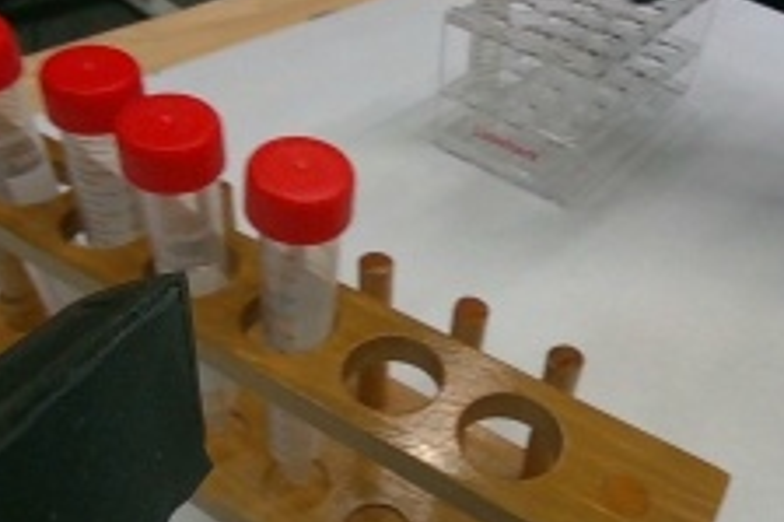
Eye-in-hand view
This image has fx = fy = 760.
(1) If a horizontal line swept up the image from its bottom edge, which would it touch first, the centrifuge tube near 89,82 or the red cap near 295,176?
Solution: the red cap
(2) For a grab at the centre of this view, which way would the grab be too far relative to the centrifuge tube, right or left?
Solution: right
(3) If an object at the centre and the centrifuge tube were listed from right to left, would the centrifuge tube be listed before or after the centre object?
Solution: after
